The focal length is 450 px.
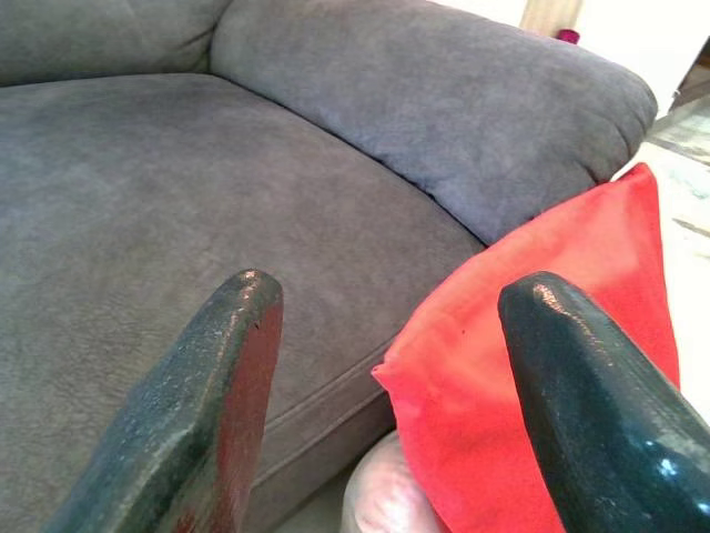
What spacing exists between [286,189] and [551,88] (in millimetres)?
271

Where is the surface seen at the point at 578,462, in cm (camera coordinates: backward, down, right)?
(-6.4, 2.9, 3.2)

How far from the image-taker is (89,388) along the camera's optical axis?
0.267 meters

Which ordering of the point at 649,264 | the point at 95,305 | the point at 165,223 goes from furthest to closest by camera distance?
1. the point at 649,264
2. the point at 165,223
3. the point at 95,305

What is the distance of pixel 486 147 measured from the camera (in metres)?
0.426

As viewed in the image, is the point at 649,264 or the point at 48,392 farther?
the point at 649,264

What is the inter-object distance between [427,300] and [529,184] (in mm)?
194

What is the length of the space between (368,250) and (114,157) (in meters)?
0.242

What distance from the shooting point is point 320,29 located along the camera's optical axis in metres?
0.570

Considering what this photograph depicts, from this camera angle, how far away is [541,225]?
38.2 cm

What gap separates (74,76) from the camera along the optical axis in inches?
22.43

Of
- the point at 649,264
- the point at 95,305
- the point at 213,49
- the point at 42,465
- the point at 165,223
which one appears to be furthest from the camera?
the point at 213,49

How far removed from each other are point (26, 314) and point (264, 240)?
16.3 centimetres

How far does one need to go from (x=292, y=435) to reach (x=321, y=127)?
0.372 meters

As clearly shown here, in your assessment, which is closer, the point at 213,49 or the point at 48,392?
the point at 48,392

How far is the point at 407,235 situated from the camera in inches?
16.34

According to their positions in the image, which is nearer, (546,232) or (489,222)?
(546,232)

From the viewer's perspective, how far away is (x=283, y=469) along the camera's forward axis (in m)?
0.326

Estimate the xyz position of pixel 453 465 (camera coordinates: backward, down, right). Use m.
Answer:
(-0.266, 0.120, 0.057)

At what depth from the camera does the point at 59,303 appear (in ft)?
0.950

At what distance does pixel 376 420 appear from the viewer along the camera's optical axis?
38.5cm

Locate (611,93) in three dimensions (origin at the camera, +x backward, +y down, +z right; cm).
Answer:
(-43.5, -16.4, 24.6)

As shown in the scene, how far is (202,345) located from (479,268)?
0.925 ft
